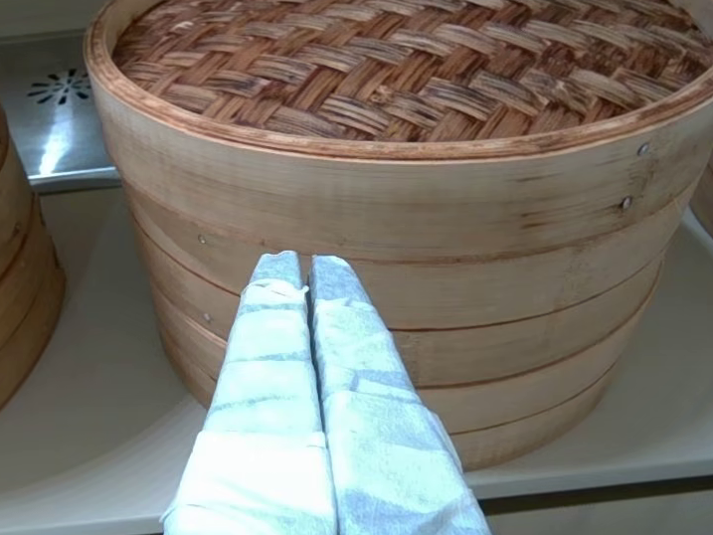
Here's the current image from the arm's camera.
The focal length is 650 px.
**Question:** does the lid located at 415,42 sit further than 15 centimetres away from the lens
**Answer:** Yes.

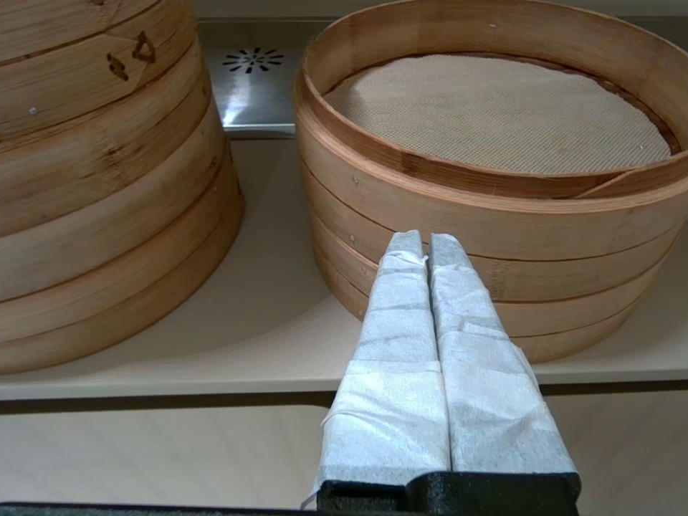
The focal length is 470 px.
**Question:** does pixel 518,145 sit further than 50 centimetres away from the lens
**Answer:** No.

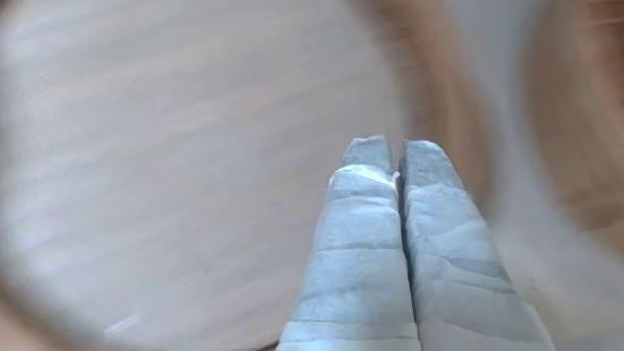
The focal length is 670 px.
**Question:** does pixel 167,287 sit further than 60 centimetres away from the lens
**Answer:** No.

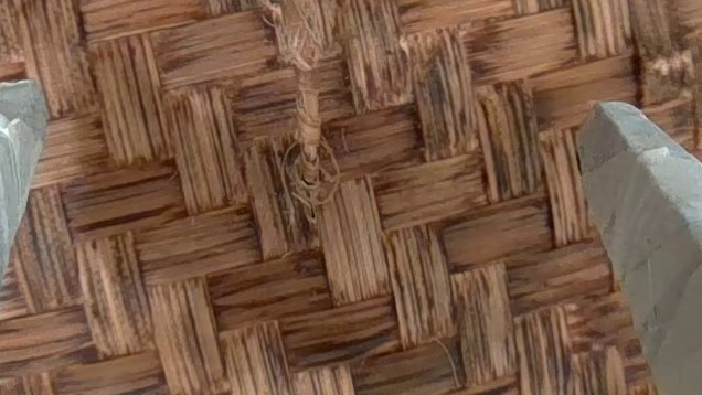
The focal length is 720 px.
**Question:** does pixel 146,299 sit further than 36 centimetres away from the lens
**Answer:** No.

